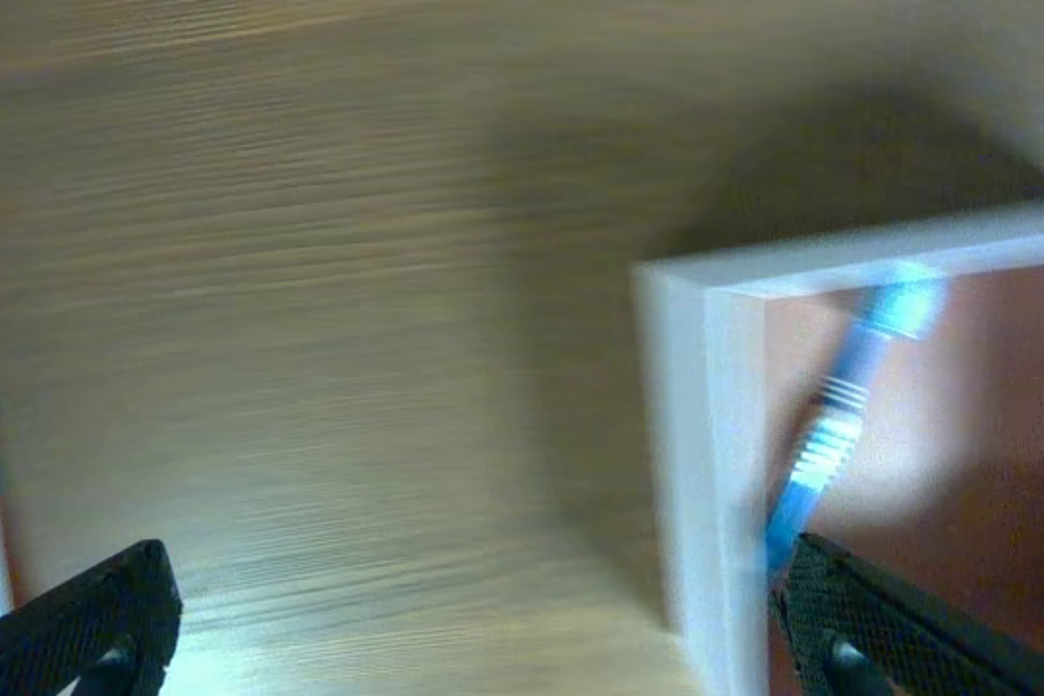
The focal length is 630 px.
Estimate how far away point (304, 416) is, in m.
0.286
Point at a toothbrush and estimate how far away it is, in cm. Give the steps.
Pixel: (898, 312)
Edge pixels: (765, 529), (924, 270)
Apparent span = √((924 − 765)² + (529 − 270)²) = 304 px
Actual span ≈ 13.5 cm
Depth = focal length × actual span / apparent span = 630 × 13.5 / 304 = 28.0 cm
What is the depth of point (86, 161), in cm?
26.3
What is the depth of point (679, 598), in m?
0.306
